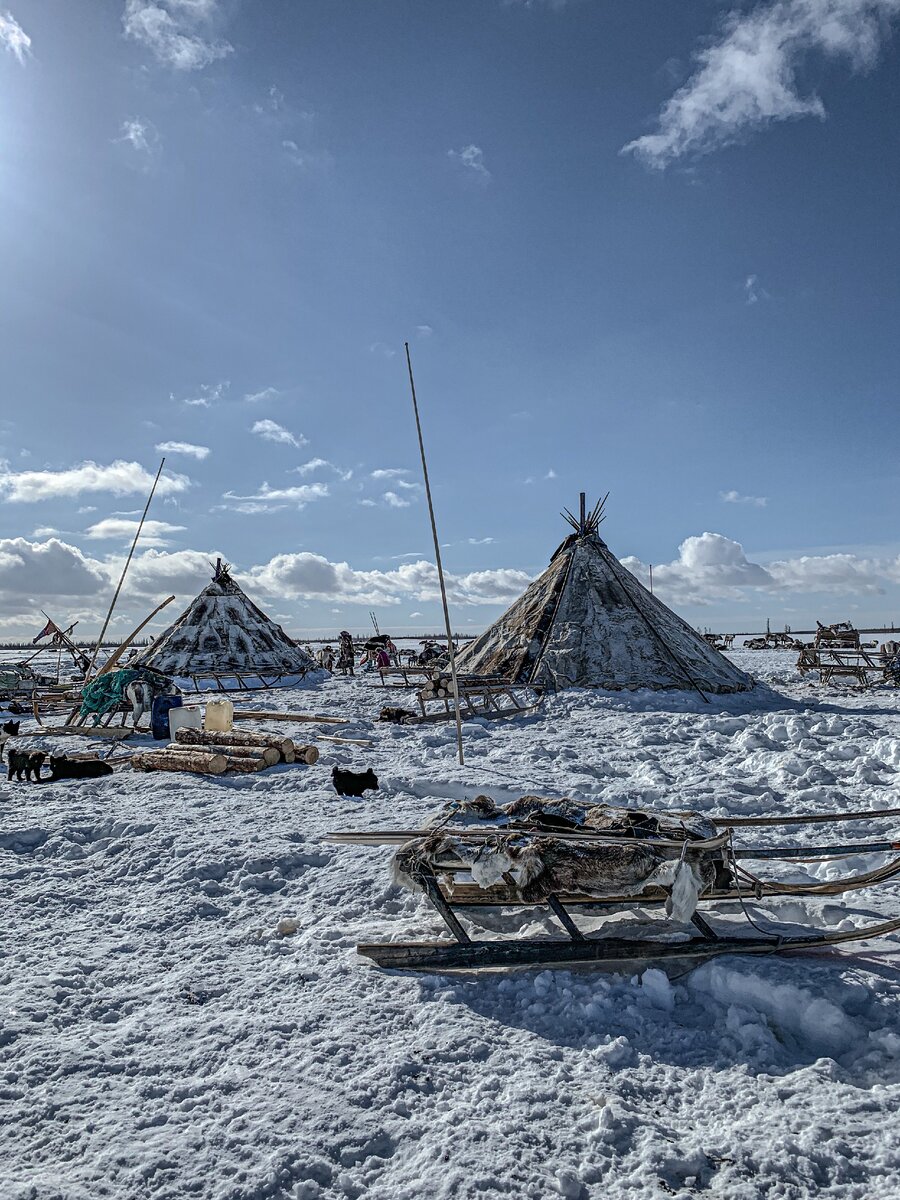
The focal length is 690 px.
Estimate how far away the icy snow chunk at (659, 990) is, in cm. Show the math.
Edge pixels: (649, 968), (668, 1011)
Real size ≈ 25.6 cm
Size in the image = √((668 − 649)² + (1011 − 968)²) = 47 px
Distance = focal length × real size / size in the image = 690 × 25.6 / 47 = 375.8 cm
